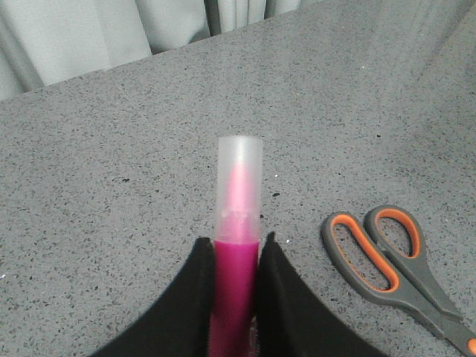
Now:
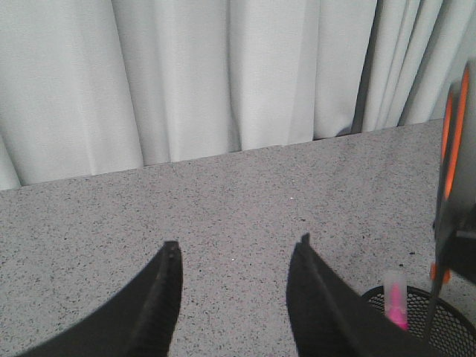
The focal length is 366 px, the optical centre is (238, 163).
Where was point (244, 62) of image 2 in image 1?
out of view
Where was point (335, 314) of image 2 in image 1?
on the gripper
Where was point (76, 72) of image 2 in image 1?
out of view
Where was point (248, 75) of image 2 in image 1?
out of view
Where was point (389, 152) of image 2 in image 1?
[251, 55]
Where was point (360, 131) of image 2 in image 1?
[219, 31]
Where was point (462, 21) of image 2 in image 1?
out of view
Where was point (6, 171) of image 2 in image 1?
out of view
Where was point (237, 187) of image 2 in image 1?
[24, 148]
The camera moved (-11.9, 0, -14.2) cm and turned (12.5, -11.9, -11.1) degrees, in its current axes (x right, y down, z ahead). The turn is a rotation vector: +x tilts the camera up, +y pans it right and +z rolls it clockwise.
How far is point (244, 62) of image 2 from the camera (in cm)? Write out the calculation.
Same point in image 1: out of view, so can't triangulate
Depth by eye: about 50.7 cm
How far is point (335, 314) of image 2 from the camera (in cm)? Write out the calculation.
Same point in image 1: it moves with the camera, so can't triangulate
Depth by eye: about 7.5 cm
